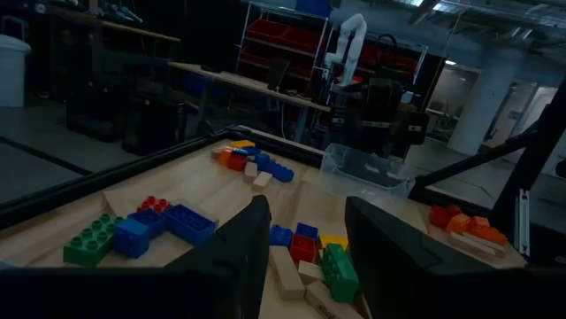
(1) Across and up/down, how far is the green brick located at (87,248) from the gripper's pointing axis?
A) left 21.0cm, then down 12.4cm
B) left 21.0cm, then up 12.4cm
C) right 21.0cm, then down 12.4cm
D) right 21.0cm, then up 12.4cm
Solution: A)
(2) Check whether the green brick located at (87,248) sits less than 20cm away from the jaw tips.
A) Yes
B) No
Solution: B)
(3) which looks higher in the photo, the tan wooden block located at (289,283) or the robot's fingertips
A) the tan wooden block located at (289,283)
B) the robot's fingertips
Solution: B)
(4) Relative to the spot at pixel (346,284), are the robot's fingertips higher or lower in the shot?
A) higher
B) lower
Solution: A)
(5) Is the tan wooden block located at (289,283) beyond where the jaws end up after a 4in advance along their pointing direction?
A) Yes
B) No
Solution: A)
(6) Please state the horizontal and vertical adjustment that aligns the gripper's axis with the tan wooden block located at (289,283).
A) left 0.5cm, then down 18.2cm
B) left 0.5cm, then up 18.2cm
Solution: A)
